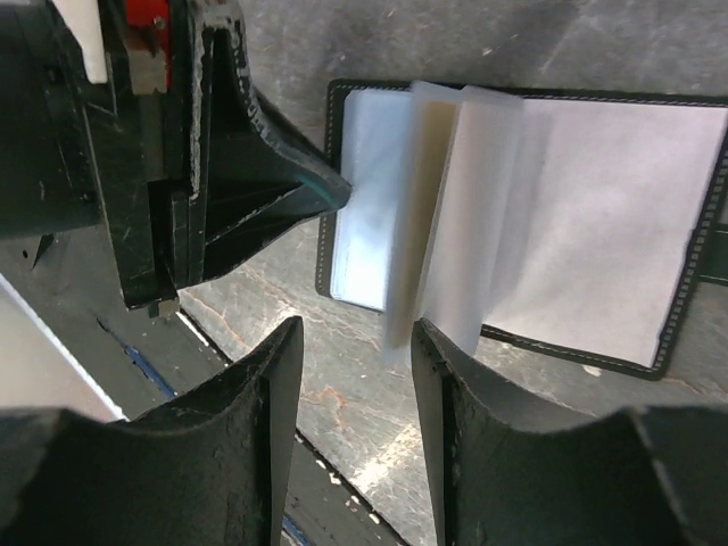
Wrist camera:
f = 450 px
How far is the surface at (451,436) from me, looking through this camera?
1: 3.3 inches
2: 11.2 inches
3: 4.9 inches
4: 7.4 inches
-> 1
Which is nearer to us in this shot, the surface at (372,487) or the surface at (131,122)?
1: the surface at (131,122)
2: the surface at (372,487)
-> 1
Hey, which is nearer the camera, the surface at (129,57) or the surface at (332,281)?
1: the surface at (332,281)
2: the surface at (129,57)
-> 2
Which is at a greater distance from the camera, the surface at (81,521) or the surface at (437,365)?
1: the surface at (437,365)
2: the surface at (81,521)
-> 1
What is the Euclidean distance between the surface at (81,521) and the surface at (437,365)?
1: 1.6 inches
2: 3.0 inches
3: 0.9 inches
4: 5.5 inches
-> 2
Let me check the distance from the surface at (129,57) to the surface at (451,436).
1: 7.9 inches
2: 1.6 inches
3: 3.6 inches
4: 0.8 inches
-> 3
